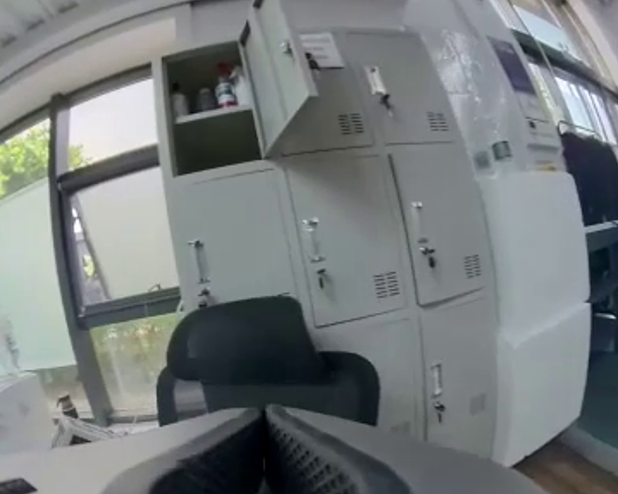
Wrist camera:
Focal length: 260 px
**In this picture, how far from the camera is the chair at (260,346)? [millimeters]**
498

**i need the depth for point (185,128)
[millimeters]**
720

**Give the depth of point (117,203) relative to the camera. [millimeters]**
1304

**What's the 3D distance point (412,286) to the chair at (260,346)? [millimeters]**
447

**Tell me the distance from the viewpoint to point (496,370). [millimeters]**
744

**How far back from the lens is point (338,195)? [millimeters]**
697

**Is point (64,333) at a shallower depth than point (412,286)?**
No

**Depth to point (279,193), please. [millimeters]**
671

